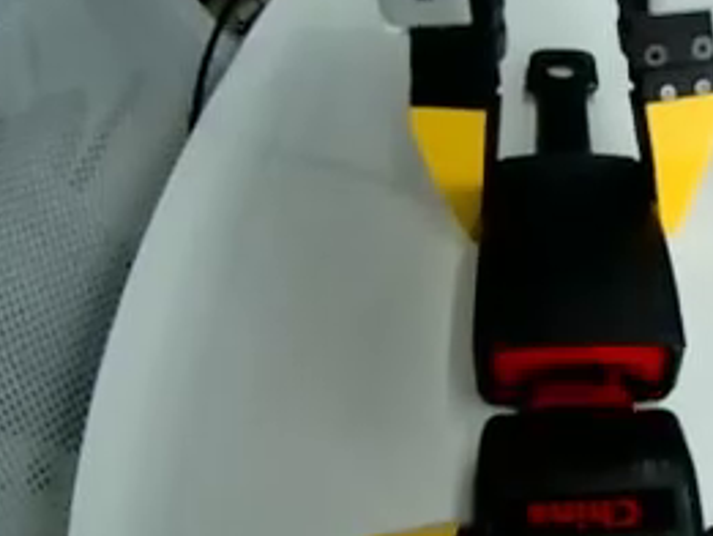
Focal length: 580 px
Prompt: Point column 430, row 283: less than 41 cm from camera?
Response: Yes

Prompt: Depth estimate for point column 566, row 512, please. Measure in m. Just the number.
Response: 0.100

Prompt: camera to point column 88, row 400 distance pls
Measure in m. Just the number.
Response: 0.212

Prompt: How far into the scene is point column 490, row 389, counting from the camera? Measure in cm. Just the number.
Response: 14.0

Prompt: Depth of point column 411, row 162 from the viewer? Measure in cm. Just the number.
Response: 20.7

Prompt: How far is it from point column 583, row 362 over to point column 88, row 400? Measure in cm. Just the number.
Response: 18.8

